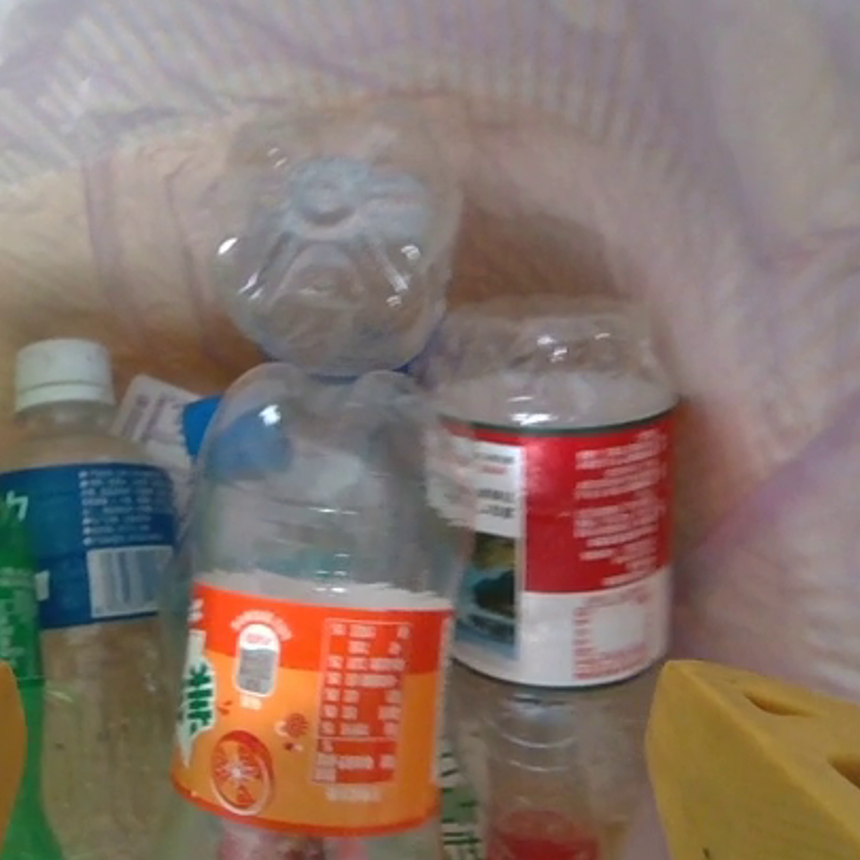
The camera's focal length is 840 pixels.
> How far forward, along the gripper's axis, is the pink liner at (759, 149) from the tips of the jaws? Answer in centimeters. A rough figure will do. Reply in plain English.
About 5cm, forward only.
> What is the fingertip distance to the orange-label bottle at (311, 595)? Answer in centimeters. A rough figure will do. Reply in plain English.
6cm away.
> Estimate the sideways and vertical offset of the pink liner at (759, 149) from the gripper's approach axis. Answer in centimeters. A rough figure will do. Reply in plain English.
Shift 6cm to the right and 5cm up.
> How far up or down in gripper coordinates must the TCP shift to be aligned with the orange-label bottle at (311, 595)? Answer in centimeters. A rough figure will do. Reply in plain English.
Go 3cm down.
